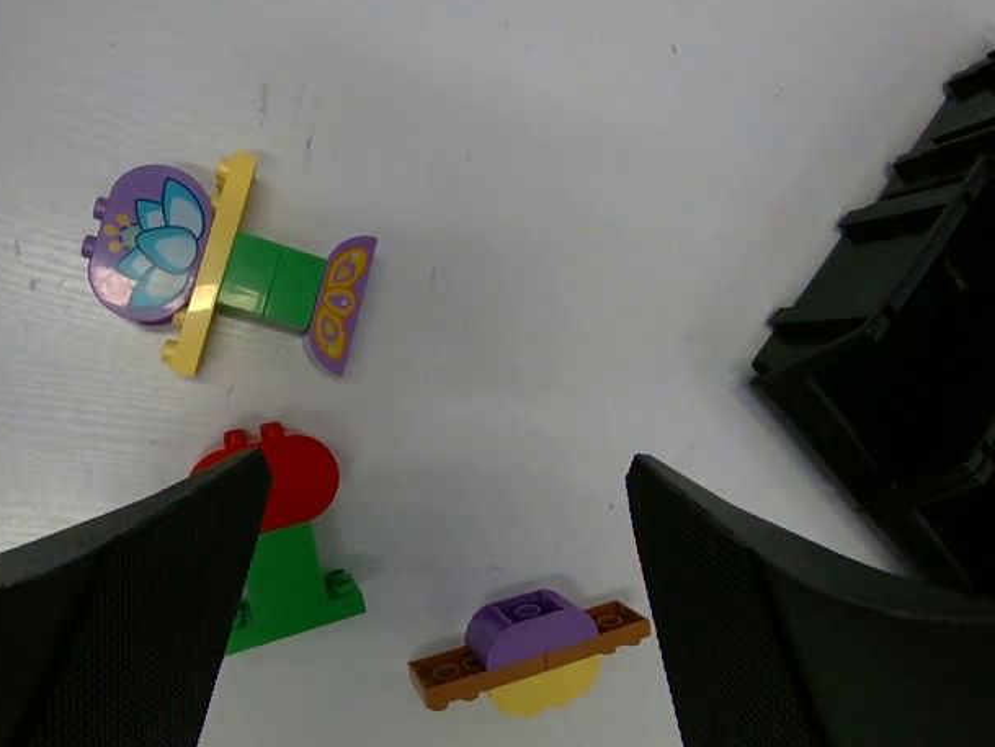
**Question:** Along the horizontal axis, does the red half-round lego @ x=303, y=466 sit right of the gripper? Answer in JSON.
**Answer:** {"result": false}

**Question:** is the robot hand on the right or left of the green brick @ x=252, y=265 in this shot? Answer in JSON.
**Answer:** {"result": "right"}

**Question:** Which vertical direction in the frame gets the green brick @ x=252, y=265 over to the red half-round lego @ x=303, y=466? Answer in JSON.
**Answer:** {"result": "down"}

